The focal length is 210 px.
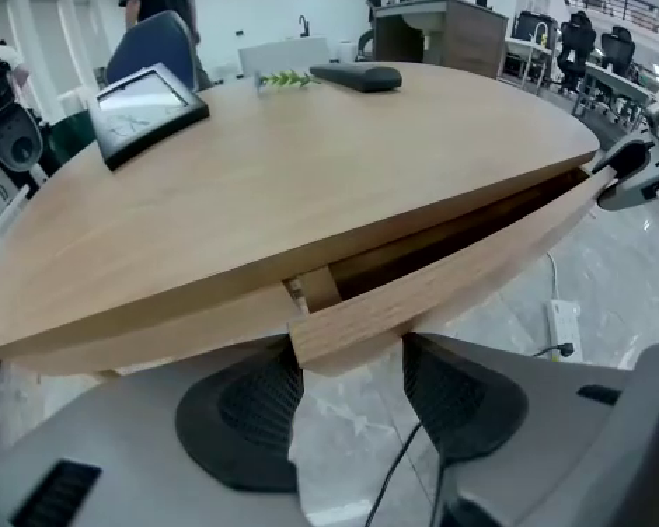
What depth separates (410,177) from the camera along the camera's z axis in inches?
3.19

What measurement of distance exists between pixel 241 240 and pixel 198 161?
83 mm

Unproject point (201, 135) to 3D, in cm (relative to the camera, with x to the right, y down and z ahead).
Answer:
(-10.7, -9.8, 13.9)

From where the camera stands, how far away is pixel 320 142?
0.106m

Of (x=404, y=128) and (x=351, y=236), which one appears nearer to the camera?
(x=351, y=236)

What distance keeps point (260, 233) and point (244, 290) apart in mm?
21

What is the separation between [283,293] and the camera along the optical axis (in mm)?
146

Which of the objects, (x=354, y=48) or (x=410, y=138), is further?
(x=354, y=48)

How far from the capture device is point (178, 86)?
0.159 metres

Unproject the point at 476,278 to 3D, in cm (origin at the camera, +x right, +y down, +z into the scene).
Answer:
(6.6, 0.9, 8.3)

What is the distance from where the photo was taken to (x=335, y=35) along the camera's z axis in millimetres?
3057

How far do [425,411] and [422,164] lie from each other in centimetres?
11.3

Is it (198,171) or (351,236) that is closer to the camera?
(351,236)

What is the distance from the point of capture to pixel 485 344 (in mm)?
419

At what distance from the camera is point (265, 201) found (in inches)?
3.18

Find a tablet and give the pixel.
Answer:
(147,114)

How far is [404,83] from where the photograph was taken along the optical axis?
7.57 inches

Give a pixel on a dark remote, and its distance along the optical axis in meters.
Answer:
(356, 77), 0.159 meters

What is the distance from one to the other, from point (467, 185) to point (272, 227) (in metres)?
0.082
